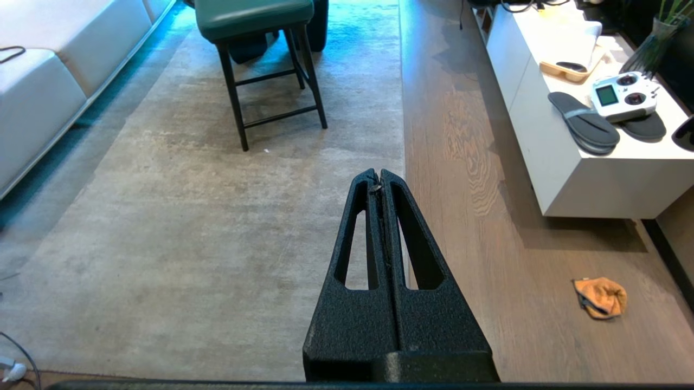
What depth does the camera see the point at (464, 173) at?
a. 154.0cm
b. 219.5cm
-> a.
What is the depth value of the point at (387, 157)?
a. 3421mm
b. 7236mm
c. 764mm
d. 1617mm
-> d.
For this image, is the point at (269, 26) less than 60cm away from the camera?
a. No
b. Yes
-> a.
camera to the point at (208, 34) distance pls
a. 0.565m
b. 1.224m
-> b.
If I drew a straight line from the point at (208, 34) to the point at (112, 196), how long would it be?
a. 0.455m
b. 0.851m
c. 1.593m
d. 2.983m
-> b.
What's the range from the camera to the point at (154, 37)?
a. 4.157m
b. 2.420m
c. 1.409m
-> b.
